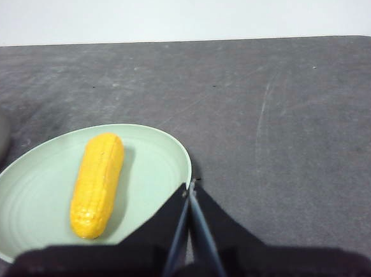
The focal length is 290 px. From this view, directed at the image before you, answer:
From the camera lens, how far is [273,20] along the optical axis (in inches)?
27.55

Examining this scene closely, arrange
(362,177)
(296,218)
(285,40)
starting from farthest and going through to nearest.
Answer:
(285,40)
(362,177)
(296,218)

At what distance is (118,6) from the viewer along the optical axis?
72.6 cm

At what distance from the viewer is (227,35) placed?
0.735 m

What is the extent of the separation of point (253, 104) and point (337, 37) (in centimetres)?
40.4

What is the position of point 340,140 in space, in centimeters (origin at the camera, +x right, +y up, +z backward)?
(18.8, -0.3, -34.9)

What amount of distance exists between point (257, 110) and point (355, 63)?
269 millimetres

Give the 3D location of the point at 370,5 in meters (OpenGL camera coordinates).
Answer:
(0.426, 0.307, -0.652)

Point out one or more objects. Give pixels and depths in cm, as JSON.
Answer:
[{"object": "corn", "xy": [97, 183], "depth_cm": 26.2}, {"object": "plate", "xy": [160, 161], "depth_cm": 33.0}]

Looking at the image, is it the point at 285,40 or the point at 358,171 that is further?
the point at 285,40

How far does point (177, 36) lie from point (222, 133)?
0.458 m

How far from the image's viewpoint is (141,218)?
0.879 ft

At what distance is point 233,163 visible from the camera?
330mm

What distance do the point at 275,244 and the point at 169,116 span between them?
0.246 metres

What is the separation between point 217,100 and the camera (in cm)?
46.0

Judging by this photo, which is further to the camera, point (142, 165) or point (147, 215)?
point (142, 165)

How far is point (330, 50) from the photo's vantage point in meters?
0.618

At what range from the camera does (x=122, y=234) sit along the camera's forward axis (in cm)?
25.5
